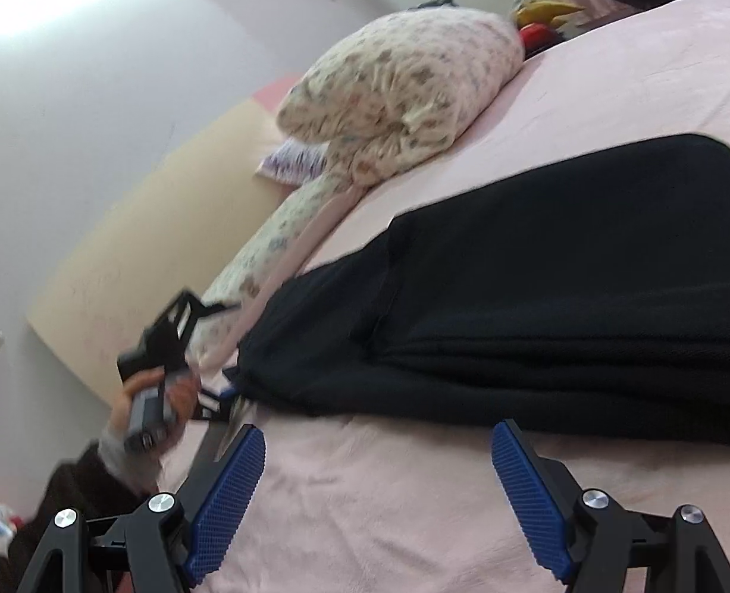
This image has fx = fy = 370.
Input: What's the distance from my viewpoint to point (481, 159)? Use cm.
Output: 52.1 cm
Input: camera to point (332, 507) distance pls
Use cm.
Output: 19.1 cm
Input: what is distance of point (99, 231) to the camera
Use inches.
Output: 38.9 in
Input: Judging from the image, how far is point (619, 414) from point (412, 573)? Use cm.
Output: 11.1 cm
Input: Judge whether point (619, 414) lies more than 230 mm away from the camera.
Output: no
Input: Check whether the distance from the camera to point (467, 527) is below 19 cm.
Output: yes
